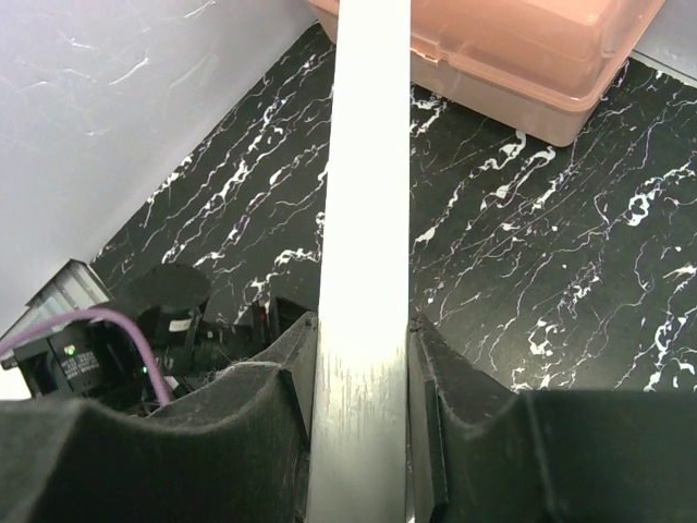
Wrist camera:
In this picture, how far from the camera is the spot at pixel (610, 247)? 52.5 cm
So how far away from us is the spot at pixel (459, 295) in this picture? 56.0 cm
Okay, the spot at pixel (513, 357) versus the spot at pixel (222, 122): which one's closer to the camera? the spot at pixel (513, 357)
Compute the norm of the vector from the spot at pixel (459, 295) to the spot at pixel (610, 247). 18.4 cm
